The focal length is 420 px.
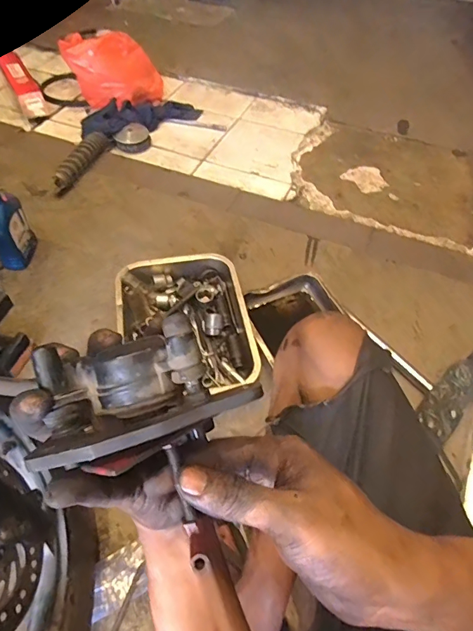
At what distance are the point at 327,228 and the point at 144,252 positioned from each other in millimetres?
524

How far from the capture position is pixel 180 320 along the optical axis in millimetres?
206

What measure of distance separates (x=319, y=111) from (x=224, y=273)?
1124 mm

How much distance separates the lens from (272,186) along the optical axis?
137.4 cm

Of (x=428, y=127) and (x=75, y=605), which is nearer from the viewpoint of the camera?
(x=75, y=605)

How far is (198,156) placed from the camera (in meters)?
1.488

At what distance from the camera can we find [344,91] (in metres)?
1.924

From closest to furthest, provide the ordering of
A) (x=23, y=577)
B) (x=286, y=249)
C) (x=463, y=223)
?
(x=23, y=577) < (x=286, y=249) < (x=463, y=223)

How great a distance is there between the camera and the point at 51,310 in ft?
3.312

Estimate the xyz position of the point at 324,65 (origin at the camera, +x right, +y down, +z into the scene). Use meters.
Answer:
(0.403, -1.149, 1.940)

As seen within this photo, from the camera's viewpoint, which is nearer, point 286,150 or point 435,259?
point 435,259

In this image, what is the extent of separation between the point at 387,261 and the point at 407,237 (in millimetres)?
136

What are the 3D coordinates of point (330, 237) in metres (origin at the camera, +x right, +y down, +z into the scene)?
(0.266, -0.223, 1.202)

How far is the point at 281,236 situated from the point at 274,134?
62.6cm

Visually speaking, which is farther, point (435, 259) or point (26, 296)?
point (435, 259)

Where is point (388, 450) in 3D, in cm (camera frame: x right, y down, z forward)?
(15.4, 13.6, 42.6)

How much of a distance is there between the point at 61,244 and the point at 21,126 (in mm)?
725

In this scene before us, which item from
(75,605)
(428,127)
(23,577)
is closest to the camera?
(23,577)

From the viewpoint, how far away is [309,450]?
238 millimetres

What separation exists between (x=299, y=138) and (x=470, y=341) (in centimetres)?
101.6

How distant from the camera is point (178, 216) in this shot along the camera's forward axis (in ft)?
4.044

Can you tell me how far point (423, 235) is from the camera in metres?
1.221

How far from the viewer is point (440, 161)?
4.951 ft
